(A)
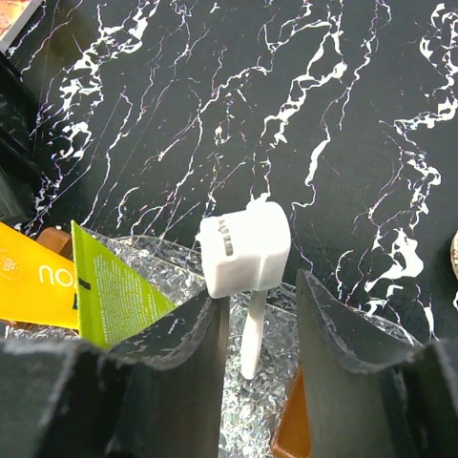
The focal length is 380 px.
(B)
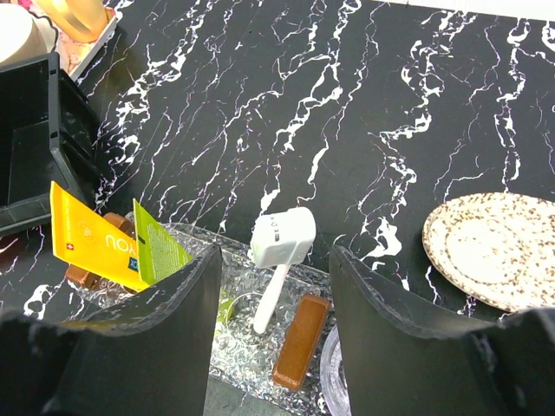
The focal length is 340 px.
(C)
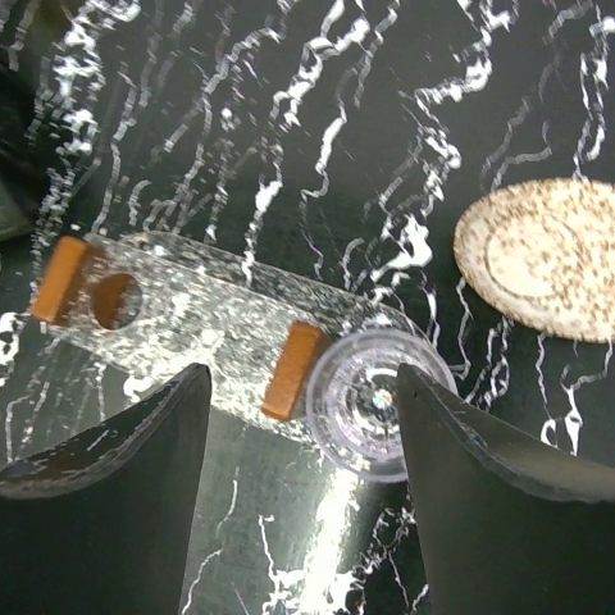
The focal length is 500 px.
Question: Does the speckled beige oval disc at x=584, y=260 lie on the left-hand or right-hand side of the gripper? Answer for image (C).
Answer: right

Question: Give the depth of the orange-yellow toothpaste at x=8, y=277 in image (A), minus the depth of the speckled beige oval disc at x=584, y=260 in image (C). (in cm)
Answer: -21.4 centimeters

